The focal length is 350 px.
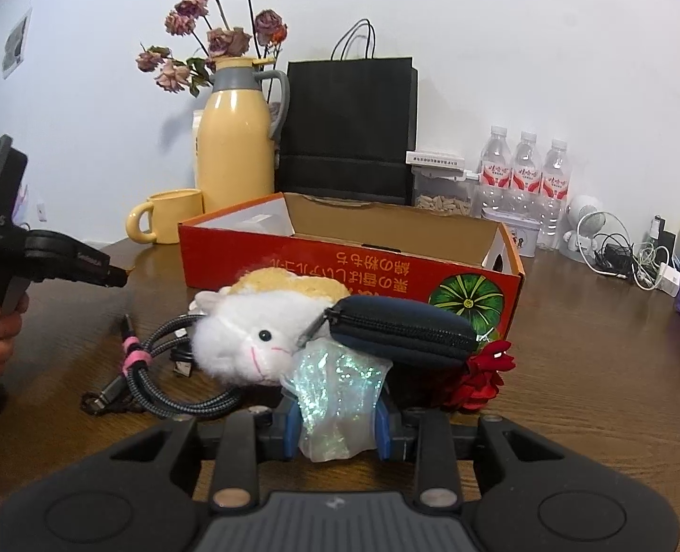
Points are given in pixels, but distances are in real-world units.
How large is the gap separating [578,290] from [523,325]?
198 millimetres

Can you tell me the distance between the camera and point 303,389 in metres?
0.128

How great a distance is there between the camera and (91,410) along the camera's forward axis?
17.2cm

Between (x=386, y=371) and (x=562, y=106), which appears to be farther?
(x=562, y=106)

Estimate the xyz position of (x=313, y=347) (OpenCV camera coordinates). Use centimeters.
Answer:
(-1.1, 2.9, 14.1)

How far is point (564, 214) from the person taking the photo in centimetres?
59.6

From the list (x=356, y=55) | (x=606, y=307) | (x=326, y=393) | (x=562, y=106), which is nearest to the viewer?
(x=326, y=393)

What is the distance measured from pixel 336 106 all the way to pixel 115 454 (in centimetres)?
65.5

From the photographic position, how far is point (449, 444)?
7.4cm

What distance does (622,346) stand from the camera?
0.281 meters

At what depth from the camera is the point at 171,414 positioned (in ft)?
0.587

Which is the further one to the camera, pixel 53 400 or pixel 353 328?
pixel 53 400

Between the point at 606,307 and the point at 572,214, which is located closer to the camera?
the point at 606,307

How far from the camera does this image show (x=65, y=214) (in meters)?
1.118

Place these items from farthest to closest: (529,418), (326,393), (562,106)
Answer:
1. (562,106)
2. (529,418)
3. (326,393)

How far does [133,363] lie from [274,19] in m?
0.613

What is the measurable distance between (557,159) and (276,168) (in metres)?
0.563

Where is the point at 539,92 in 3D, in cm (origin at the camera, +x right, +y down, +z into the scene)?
(40.1, -38.5, 56.1)

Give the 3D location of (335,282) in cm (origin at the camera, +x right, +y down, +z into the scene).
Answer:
(-0.3, 0.5, 24.0)

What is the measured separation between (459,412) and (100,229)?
1.313m

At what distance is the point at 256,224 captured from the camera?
1.193 feet

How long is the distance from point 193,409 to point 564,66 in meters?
0.825

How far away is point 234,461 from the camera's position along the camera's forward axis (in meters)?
0.065
